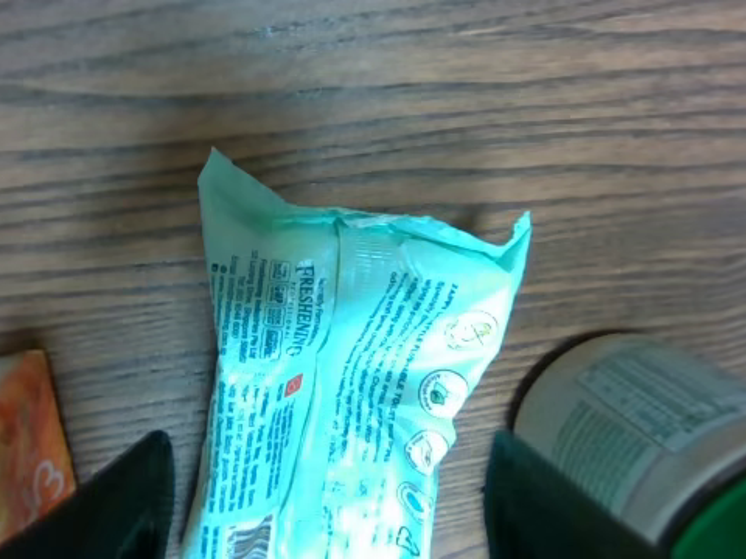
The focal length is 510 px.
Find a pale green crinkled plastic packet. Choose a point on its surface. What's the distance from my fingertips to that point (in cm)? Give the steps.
Where the fingertips would meet: at (318, 459), depth ~ 9.5 cm
Pale green crinkled plastic packet: at (361, 295), depth ~ 11.4 cm
Ahead = object depth - fingertip depth = 11.4 - 9.5 = 1.9 cm
Right of the fingertips ~ 0.9 cm
Down from the fingertips ~ -3.0 cm
Straight-line distance = sqrt(ahead**2 + right**2 + down**2) = sqrt(1.9**2 + 0.9**2 + (-3.0)**2) = 3.7 cm
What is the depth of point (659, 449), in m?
0.12
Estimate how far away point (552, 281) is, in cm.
15.3
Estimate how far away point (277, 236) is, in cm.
11.0
